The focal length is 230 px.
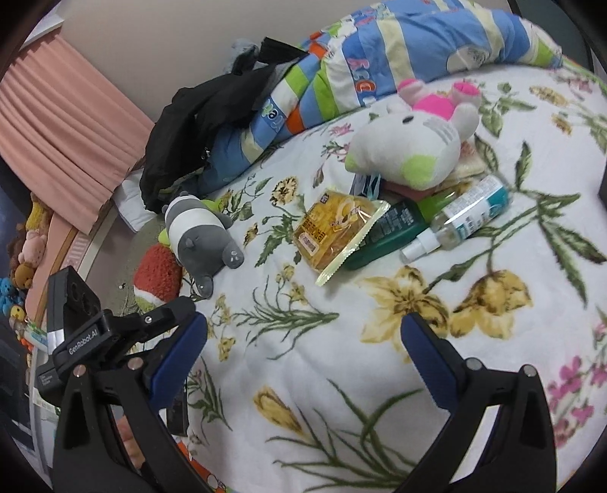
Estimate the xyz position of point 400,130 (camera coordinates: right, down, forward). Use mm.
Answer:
(90, -110, 187)

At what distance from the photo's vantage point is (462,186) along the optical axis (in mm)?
219

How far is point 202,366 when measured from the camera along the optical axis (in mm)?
317

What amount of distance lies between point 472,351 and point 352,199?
19.5cm

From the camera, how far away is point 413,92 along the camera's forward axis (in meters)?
0.230

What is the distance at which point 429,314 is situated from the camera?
0.609 ft

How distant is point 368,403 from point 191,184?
836 millimetres

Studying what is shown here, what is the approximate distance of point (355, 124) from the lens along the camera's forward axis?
44.1 cm

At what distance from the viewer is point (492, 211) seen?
0.567 ft

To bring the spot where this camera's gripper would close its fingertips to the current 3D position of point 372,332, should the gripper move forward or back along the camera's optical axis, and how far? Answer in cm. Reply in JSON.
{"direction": "forward", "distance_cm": 8.2}

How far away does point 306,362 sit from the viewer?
23.2cm

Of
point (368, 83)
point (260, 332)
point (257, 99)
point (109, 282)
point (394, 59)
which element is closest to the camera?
point (260, 332)

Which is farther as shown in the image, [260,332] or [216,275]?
[216,275]

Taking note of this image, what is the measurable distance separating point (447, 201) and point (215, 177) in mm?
633

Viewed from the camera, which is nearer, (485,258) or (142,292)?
(485,258)

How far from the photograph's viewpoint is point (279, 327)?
0.919 ft

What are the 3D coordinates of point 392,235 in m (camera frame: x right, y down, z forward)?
(0.095, -0.013, 0.240)

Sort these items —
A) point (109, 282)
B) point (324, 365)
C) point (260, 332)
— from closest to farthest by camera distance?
point (324, 365) < point (260, 332) < point (109, 282)

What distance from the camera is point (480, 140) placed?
0.774ft

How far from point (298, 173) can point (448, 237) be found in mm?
348

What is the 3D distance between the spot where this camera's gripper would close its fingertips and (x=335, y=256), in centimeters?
11.4

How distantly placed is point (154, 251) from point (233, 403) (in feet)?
1.469

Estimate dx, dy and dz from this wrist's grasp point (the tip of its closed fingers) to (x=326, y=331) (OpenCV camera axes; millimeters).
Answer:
(22, 55, 112)

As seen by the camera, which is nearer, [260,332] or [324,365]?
[324,365]

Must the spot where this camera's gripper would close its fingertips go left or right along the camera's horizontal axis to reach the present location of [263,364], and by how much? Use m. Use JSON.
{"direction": "left", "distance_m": 0.052}

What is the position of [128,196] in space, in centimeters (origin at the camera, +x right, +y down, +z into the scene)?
(-89.0, -25.6, 91.0)

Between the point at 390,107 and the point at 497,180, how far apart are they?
0.169m
